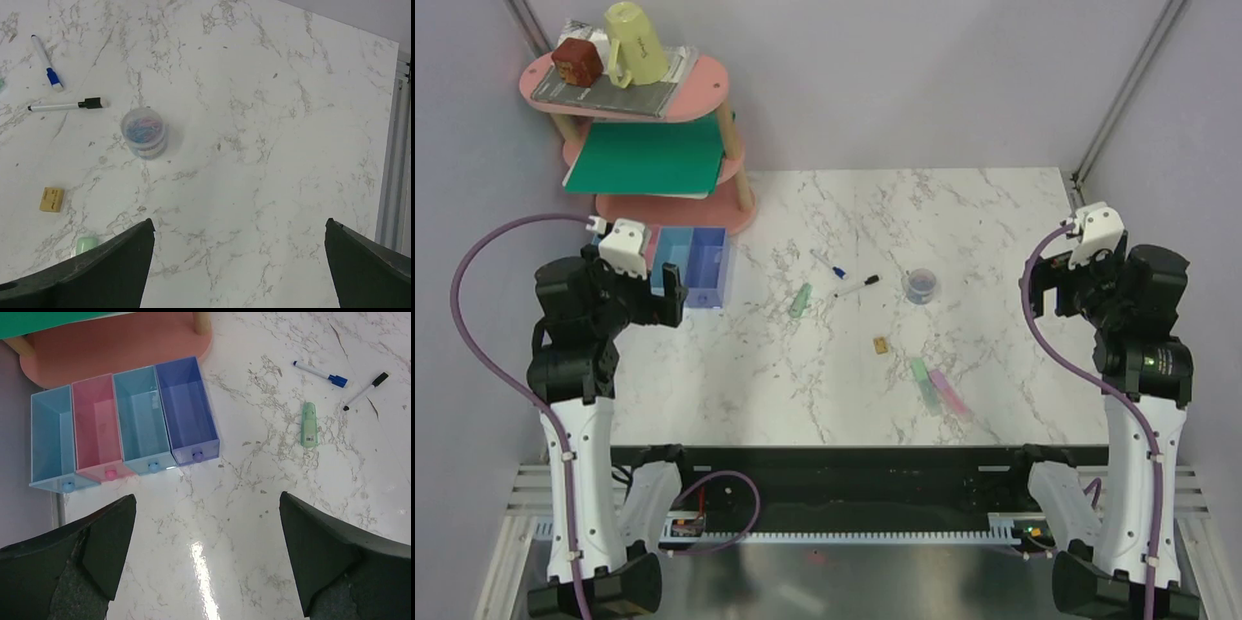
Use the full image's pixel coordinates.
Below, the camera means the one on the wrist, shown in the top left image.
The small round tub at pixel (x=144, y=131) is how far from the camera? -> The small round tub at pixel (x=144, y=131) sits about 421 mm away.
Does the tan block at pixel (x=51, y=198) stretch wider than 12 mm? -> yes
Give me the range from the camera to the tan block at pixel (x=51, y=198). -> Roughly 412 mm from the viewpoint.
